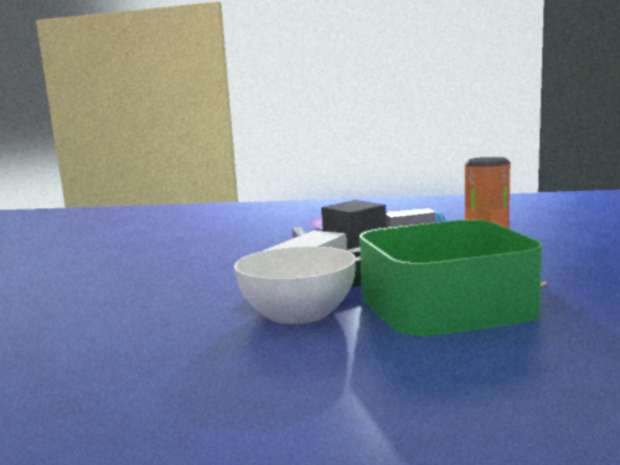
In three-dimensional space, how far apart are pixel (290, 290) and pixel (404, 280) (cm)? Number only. 11
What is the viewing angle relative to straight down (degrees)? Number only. 77
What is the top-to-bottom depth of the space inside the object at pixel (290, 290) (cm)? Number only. 5
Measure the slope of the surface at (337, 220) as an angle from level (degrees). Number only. 90
